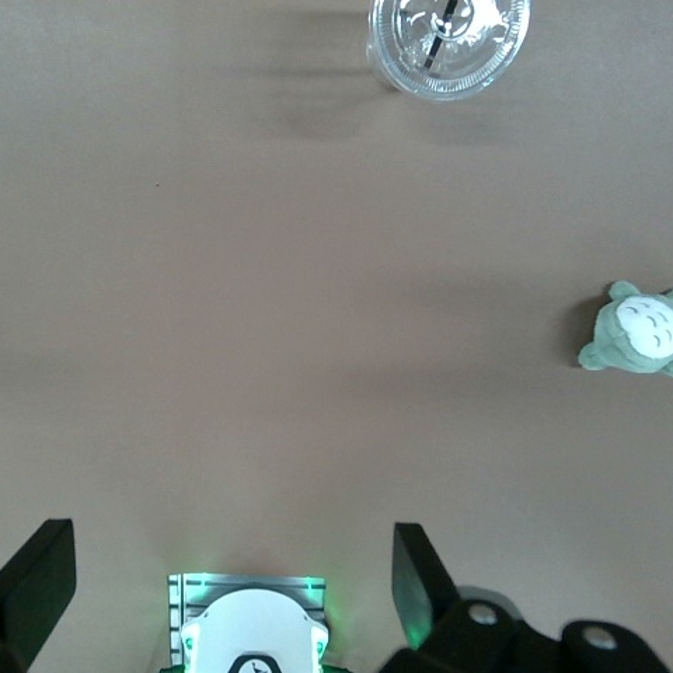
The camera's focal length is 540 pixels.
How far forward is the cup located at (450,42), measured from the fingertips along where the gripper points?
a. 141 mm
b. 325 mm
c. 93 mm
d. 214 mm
d. 214 mm
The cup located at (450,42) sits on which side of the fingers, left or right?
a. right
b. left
a. right
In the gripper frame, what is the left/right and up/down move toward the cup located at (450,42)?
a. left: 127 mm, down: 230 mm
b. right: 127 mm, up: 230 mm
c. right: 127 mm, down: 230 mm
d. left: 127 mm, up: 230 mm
b. right: 127 mm, up: 230 mm
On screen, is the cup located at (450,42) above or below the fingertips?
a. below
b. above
b. above
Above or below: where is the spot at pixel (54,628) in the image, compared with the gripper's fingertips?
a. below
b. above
a. below
